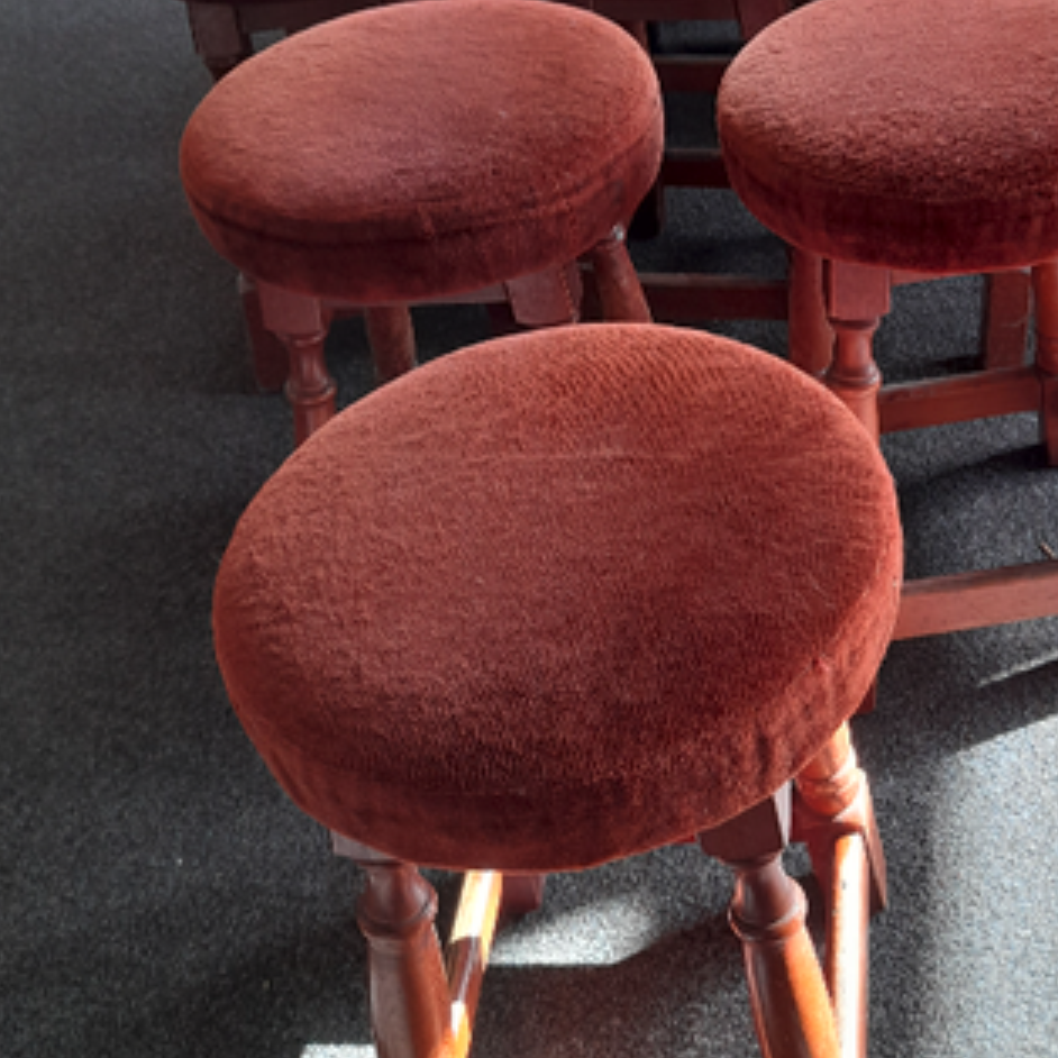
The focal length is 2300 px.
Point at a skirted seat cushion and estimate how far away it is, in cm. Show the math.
Location: (561, 598)
Endpoints: (230, 692), (891, 503)
Size in pixels = √((891 - 230)² + (692 - 503)²) = 687 px
Actual size ≈ 34.4 cm
Depth = focal length × actual size / size in pixels = 2300 × 34.4 / 687 = 115.2 cm
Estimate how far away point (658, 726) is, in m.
1.093
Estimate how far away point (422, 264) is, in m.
1.480
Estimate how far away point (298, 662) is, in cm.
114.6
